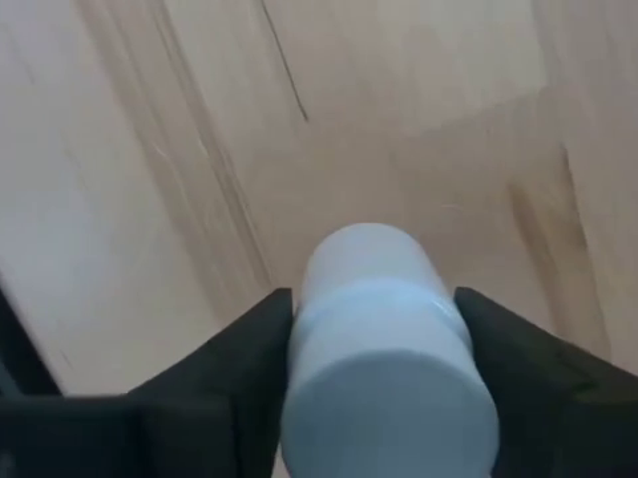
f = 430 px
The direct distance between the pill bottle near <382, 351> and the surface at <201, 197> works out to 10.5 cm.
The distance from the surface at <412, 100> to the surface at <281, 60> is 4.3 cm.
From the viewpoint of this photo, the surface at <201, 197> is 15.1 cm away.
